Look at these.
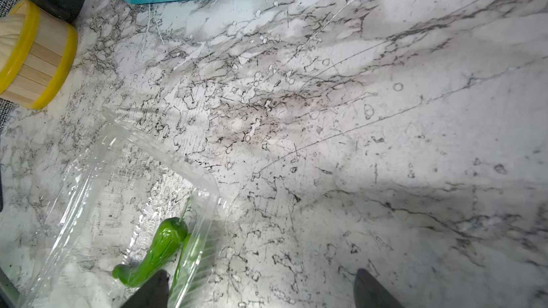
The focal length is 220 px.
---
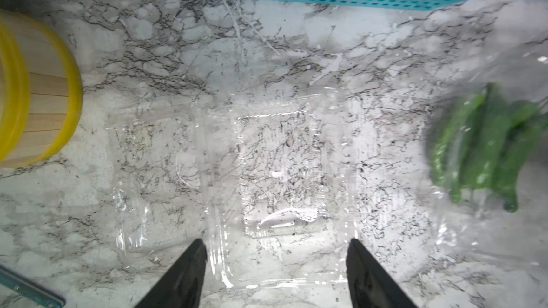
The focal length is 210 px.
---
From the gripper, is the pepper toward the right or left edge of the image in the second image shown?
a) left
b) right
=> b)
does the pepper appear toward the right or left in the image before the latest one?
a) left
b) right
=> a)
